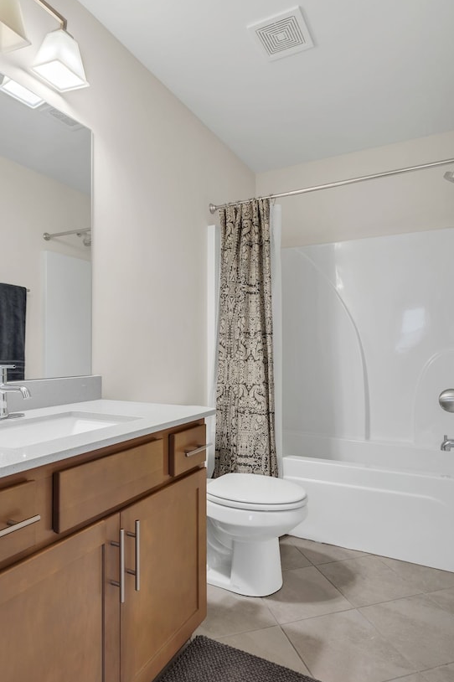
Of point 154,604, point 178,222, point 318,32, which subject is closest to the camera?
point 154,604

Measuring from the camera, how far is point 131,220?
203cm

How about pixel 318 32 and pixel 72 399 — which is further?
pixel 318 32

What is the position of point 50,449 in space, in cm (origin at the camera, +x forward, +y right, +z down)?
(90, -36, 22)

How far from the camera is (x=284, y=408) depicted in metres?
3.27

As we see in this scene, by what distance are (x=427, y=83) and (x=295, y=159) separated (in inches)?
42.0

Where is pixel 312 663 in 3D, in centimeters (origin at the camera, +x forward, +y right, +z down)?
(144, 29, 109)

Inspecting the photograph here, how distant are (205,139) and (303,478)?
83.1 inches

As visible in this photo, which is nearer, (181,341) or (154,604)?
(154,604)

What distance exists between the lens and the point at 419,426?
283 cm

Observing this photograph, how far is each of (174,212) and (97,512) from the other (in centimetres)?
173

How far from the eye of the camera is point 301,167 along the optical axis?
3341 millimetres

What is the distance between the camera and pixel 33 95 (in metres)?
1.57

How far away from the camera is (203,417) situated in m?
1.49

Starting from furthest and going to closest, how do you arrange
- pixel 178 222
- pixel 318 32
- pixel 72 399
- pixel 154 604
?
pixel 178 222 > pixel 318 32 > pixel 72 399 > pixel 154 604

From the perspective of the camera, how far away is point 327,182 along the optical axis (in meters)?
3.29

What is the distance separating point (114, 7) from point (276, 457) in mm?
2233

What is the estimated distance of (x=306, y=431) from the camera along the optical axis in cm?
317

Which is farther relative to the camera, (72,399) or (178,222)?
(178,222)

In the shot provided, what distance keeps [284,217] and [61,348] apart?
232 cm

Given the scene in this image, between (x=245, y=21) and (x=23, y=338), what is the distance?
1.61 meters

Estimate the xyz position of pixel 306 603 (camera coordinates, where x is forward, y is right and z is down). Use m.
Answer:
(1.80, 0.33, 1.10)

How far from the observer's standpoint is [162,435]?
1.30m
